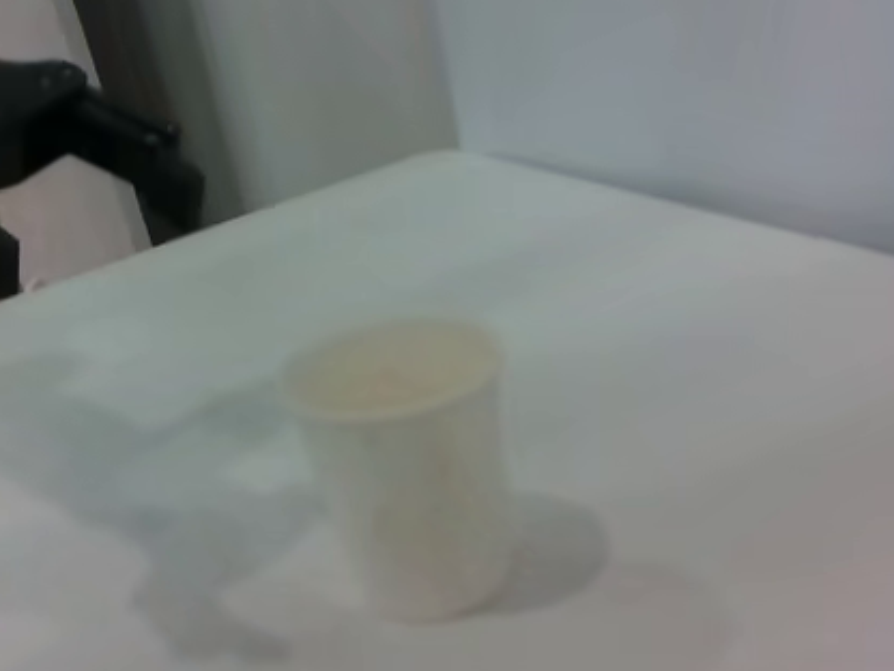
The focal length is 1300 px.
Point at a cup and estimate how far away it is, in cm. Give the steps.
Pixel: (385, 461)
Endpoints: (374, 328), (482, 602)
Span in the image = √((482 - 374)² + (602 - 328)²) = 295 px
Real span ≈ 9.5 cm
Depth = focal length · real span / span in the image = 1300 · 9.5 / 295 = 41.9 cm
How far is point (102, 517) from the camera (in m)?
0.521
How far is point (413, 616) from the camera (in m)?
0.415
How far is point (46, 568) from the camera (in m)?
0.494
